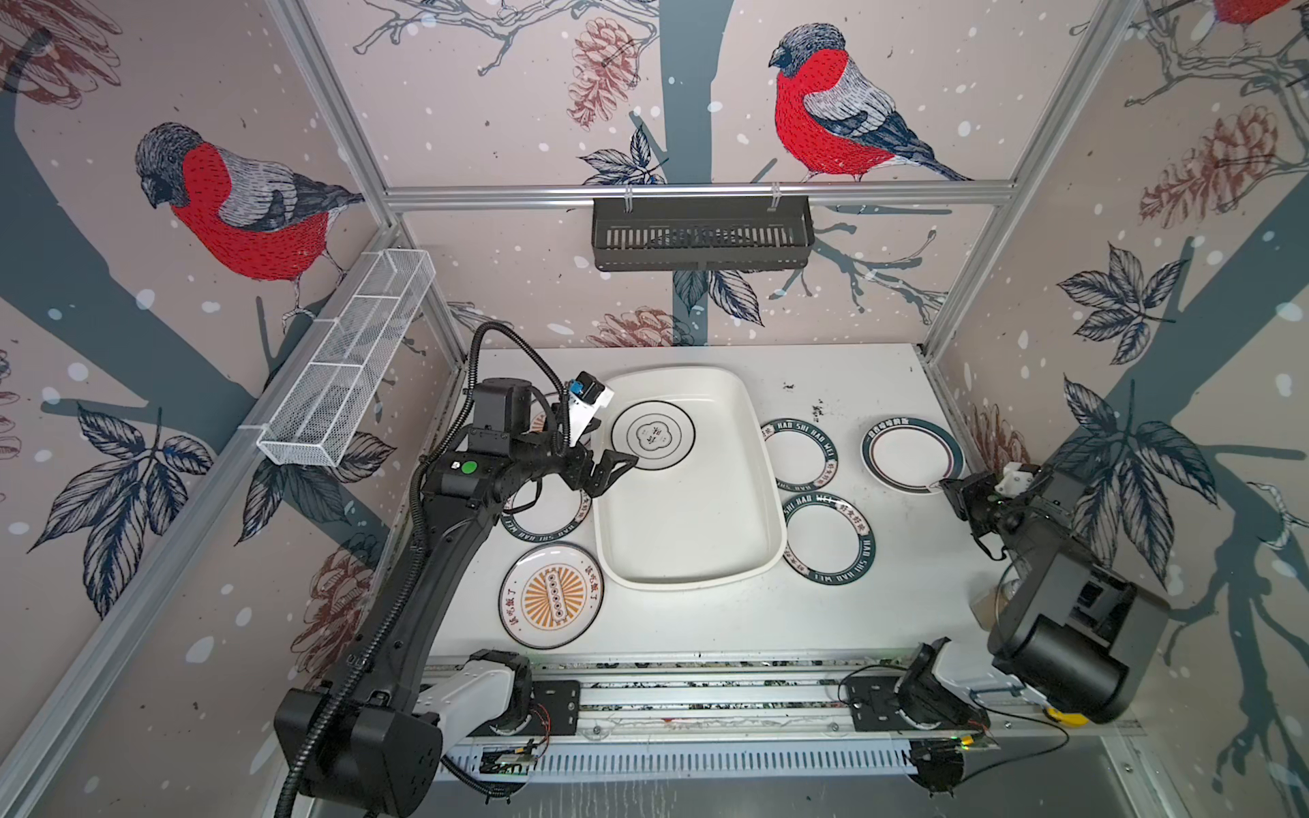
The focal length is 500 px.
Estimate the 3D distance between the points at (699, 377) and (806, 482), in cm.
30.4
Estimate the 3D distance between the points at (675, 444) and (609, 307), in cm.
38.1
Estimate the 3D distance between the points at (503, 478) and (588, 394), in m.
0.152
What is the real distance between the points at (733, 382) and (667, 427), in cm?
17.2
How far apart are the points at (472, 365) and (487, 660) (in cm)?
40.6
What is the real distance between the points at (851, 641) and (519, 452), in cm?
61.9
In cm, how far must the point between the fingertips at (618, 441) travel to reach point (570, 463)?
10.5
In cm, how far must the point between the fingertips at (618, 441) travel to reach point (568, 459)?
11.0
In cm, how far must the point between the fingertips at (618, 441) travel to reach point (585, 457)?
11.1
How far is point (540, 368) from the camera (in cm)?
62.7
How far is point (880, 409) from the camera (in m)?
1.122
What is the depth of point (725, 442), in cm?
107.3
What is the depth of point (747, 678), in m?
0.777
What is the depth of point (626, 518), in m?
0.940
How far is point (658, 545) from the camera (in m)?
0.905
